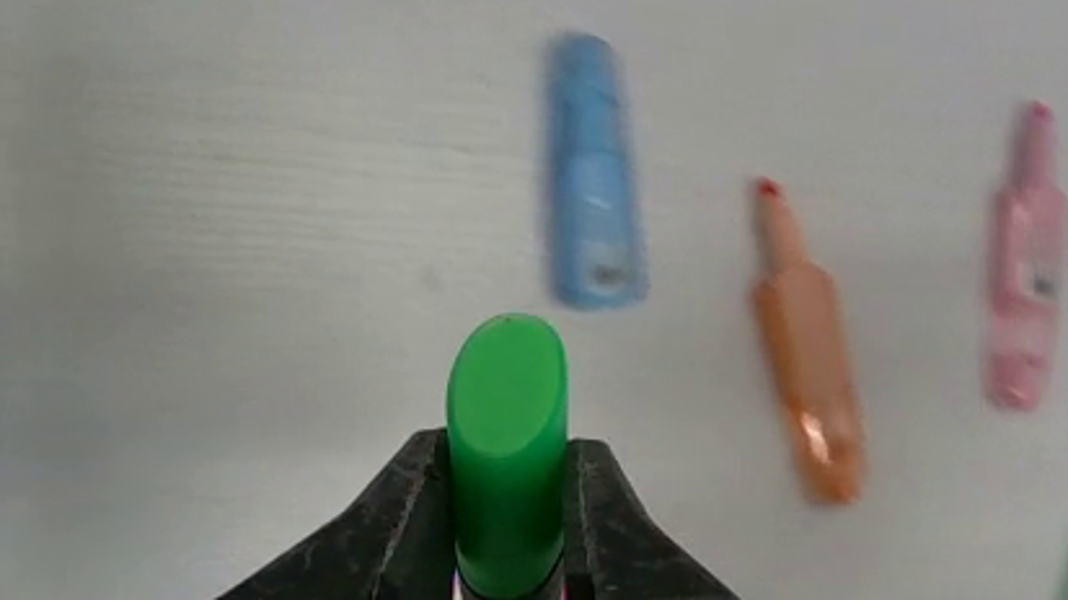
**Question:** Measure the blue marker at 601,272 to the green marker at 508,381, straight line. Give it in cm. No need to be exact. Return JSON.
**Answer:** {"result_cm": 19}

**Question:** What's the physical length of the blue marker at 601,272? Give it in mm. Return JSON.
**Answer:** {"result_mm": 84}

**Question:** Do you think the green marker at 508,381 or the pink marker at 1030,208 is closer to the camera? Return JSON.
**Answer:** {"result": "green marker"}

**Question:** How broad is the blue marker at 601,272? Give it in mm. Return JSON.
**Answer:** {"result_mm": 25}

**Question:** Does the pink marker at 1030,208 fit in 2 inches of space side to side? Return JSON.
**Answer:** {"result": true}

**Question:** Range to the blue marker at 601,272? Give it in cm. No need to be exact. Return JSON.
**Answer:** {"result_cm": 32}

